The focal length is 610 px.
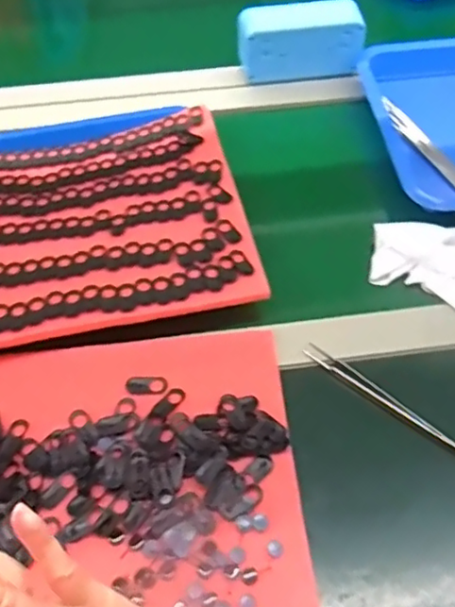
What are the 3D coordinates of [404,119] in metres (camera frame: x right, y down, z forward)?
(0.197, -0.205, 0.668)

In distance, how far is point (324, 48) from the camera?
691mm

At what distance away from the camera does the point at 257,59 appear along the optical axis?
2.292 feet

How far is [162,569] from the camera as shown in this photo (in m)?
0.404

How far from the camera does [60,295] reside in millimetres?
497

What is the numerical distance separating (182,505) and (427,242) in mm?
311

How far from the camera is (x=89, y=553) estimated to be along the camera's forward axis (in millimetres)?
411

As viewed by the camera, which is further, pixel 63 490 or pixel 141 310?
pixel 141 310

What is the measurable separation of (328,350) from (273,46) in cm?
38.3

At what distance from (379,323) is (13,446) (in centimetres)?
30.6

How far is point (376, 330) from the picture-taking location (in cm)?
51.3

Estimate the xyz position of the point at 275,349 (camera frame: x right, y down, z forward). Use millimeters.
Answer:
(39, 37, 495)

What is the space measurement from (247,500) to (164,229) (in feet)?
0.809

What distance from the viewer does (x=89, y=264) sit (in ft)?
1.724

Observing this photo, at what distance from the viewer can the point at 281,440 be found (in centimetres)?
44.6

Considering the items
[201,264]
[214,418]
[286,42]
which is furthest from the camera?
[286,42]

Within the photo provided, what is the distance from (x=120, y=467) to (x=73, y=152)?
1.169 ft

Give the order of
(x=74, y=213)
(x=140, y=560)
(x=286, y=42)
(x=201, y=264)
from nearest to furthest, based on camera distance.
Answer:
(x=140, y=560) → (x=201, y=264) → (x=74, y=213) → (x=286, y=42)

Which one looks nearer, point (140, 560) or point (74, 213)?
point (140, 560)

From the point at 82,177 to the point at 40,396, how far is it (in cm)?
24.2

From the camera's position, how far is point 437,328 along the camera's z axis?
20.33 inches

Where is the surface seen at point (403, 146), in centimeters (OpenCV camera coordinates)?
(18.4, -16.4, 62.9)
